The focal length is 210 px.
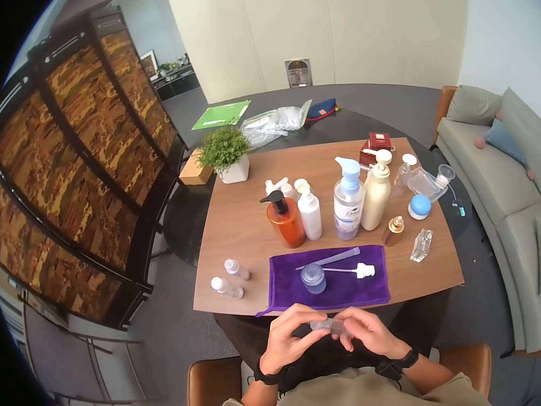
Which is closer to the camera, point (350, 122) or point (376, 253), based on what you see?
point (376, 253)

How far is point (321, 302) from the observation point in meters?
0.423

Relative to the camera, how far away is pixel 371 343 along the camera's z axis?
0.920 ft

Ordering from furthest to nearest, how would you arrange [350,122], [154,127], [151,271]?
[154,127], [151,271], [350,122]

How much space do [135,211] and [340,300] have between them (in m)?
1.369

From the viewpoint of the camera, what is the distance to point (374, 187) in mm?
371

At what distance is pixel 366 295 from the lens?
1.321 feet

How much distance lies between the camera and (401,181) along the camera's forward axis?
0.513 metres

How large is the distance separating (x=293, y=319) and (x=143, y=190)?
4.613 ft

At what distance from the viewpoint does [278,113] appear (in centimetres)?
89.4

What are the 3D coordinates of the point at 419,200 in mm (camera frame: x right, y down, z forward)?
(384, -6, 444)

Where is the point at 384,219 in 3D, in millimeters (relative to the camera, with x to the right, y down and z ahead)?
(301, 47, 496)

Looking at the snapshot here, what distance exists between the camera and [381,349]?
27.2 centimetres

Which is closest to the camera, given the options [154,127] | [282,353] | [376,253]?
[282,353]

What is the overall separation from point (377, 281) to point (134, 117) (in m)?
1.615

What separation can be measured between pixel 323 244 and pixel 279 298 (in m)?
0.174

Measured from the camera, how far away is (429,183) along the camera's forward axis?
0.494 metres

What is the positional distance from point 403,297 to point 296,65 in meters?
2.262

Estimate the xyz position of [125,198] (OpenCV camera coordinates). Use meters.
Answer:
(-0.970, -0.023, 1.138)

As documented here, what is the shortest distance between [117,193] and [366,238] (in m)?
1.379

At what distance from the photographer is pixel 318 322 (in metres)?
0.295

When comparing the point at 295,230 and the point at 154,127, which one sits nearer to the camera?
the point at 295,230

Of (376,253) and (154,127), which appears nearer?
(376,253)
